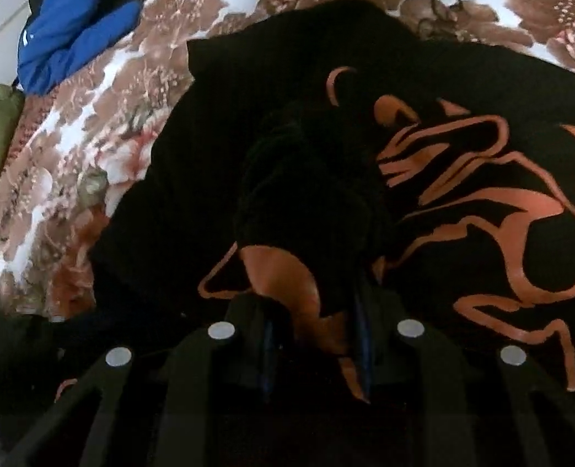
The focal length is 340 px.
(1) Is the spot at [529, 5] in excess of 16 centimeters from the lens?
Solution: yes
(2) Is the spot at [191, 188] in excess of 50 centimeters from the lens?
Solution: no
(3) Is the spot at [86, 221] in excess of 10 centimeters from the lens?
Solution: yes
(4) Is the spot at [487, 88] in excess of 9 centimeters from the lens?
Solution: yes
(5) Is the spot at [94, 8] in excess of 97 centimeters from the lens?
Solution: no
